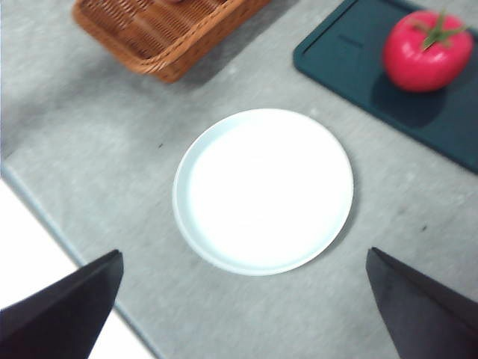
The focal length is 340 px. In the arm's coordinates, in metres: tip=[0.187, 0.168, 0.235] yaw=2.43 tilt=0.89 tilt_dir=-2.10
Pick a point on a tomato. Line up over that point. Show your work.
Tomato: at (429, 45)
Going straight down, the gripper lands at: (294, 321)
Gap right in the image ≈ 0.148 m
Gap up in the image ≈ 0.234 m
Image right, in the arm's axes = (cos(yaw), sin(yaw)) = (cos(2.43), sin(2.43)) = (-0.757, 0.653)
Image up, in the arm's axes = (-sin(yaw), cos(yaw)) = (-0.653, -0.757)
Move = gap right · image right + gap up · image up = 0.148 · (-0.757, 0.653) + 0.234 · (-0.653, -0.757) = (-0.265, -0.080) m
New position = tip + move = (0.187, 0.168) + (-0.265, -0.080) = (-0.078, 0.088) m
Distance to move = √((-0.265)² + (-0.080)²) = 0.277 m
Lined up to begin with (within 0.02 m)? 0.277 ≥ 0.02, so no
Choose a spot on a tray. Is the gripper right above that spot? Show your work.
Tray: at (339, 55)
Going straight down, the gripper lands at: (294, 321)
Gap right in the image ≈ 0.074 m
Gap up in the image ≈ 0.297 m
Image right, in the arm's axes = (cos(yaw), sin(yaw)) = (cos(2.43), sin(2.43)) = (-0.757, 0.653)
Image up, in the arm's axes = (-sin(yaw), cos(yaw)) = (-0.653, -0.757)
Move = gap right · image right + gap up · image up = 0.074 · (-0.757, 0.653) + 0.297 · (-0.653, -0.757) = (-0.250, -0.177) m
New position = tip + move = (0.187, 0.168) + (-0.250, -0.177) = (-0.063, -0.009) m
Distance to move = √((-0.250)² + (-0.177)²) = 0.306 m
Lined up (within 0.02 m)? 0.306 ≥ 0.02, so no
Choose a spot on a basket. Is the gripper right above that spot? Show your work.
Basket: at (158, 37)
Going straight down, the gripper lands at: (294, 321)
Gap right in the image ≈ -0.163 m
Gap up in the image ≈ 0.364 m
Image right, in the arm's axes = (cos(yaw), sin(yaw)) = (cos(2.43), sin(2.43)) = (-0.757, 0.653)
Image up, in the arm's axes = (-sin(yaw), cos(yaw)) = (-0.653, -0.757)
Move = gap right · image right + gap up · image up = -0.163 · (-0.757, 0.653) + 0.364 · (-0.653, -0.757) = (-0.114, -0.382) m
New position = tip + move = (0.187, 0.168) + (-0.114, -0.382) = (0.073, -0.214) m
Distance to move = √((-0.114)² + (-0.382)²) = 0.399 m
Lined up (within 0.02 m)? 0.399 ≥ 0.02, so no
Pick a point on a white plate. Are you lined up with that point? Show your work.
White plate: at (263, 190)
Going straight down, the gripper lands at: (294, 321)
Gap right in the image ≈ -0.025 m
Gap up in the image ≈ 0.128 m
Image right, in the arm's axes = (cos(yaw), sin(yaw)) = (cos(2.43), sin(2.43)) = (-0.757, 0.653)
Image up, in the arm's axes = (-sin(yaw), cos(yaw)) = (-0.653, -0.757)
Move = gap right · image right + gap up · image up = -0.025 · (-0.757, 0.653) + 0.128 · (-0.653, -0.757) = (-0.065, -0.113) m
New position = tip + move = (0.187, 0.168) + (-0.065, -0.113) = (0.122, 0.055) m
Distance to move = √((-0.065)² + (-0.113)²) = 0.130 m
Lined up (within 0.02 m)? 0.130 ≥ 0.02, so no
